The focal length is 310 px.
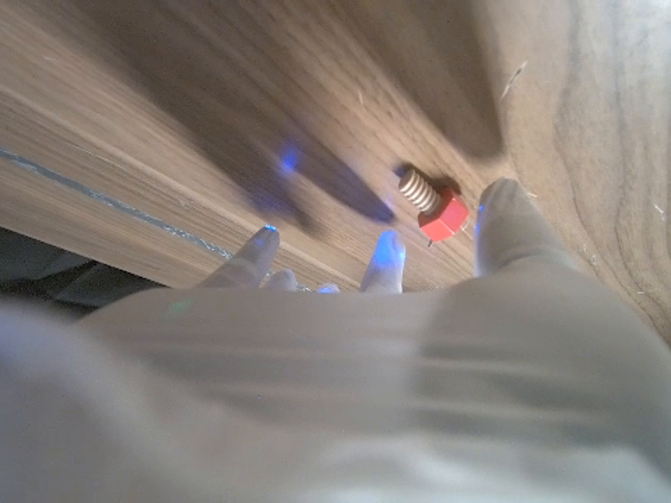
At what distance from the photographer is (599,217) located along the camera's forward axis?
0.522 ft

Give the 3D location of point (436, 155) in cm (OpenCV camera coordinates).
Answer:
(4.6, -4.0, 14.4)

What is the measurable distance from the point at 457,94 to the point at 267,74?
0.237ft

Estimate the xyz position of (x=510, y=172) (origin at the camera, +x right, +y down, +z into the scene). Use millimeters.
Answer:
(80, -33, 144)

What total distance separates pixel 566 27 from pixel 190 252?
0.337 metres

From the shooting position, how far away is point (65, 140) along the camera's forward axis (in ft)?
0.622

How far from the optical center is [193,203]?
0.756 ft

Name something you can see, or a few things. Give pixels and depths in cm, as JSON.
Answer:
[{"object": "screw", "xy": [432, 206], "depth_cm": 15.6}]

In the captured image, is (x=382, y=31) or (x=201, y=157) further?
(x=201, y=157)

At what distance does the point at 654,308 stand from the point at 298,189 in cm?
28.2

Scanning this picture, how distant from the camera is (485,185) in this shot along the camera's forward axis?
155 millimetres

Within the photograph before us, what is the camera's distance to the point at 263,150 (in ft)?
0.535

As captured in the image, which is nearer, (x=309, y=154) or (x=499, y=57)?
(x=499, y=57)

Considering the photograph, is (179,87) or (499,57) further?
(179,87)

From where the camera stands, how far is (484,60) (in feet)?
0.340

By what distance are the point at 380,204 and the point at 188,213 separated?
0.157 metres

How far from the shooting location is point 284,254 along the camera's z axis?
11.43 inches

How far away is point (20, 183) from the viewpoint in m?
0.261
